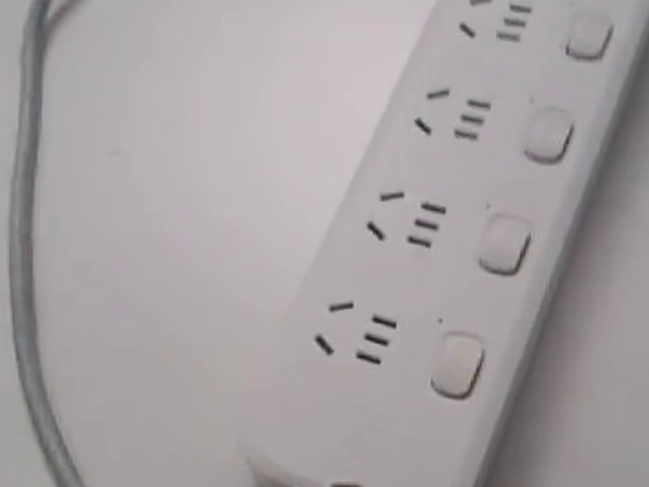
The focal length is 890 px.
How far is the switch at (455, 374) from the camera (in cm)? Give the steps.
Physical size ≈ 1.9 cm
Endpoints: (450, 396), (467, 336)
Size in pixels = √((467 - 450)² + (396 - 336)²) = 62 px
Depth = focal length · physical size / size in pixels = 890 · 1.9 / 62 = 27.3 cm
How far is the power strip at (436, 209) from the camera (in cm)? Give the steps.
Physical size ≈ 6.9 cm
Endpoints: (356, 180), (562, 257)
Size in pixels = √((562 - 356)² + (257 - 180)²) = 220 px
Depth = focal length · physical size / size in pixels = 890 · 6.9 / 220 = 27.9 cm
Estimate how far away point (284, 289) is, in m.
0.311
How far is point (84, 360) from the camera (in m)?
0.314
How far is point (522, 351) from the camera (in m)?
0.254
